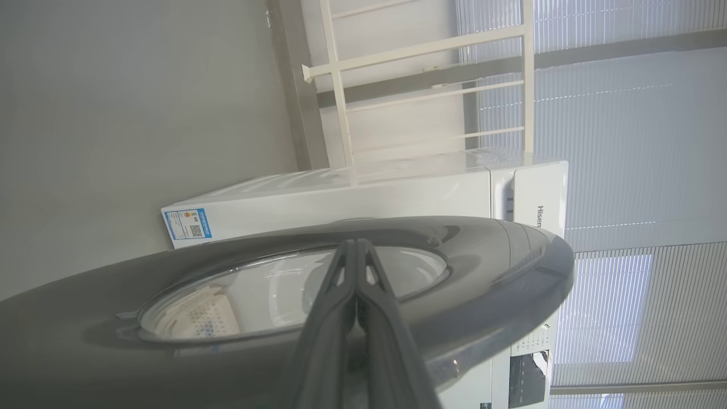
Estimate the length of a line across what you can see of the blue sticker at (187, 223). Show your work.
Physical span ≈ 6.7 cm
Edges: (186, 209), (189, 239)
Span in the image = √((189 − 186)² + (239 − 209)²) = 30 px
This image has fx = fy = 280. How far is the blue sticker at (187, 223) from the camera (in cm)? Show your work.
Distance from the camera = focal length × physical span / span in the image = 280 × 6.7 / 30 = 62.5 cm
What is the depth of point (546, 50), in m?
1.093
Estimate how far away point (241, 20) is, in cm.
88.3
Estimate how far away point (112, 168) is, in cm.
50.7
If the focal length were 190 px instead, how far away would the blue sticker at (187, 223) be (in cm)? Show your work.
Distance from the camera = focal length × physical span / span in the image = 190 × 6.7 / 30 = 42.4 cm
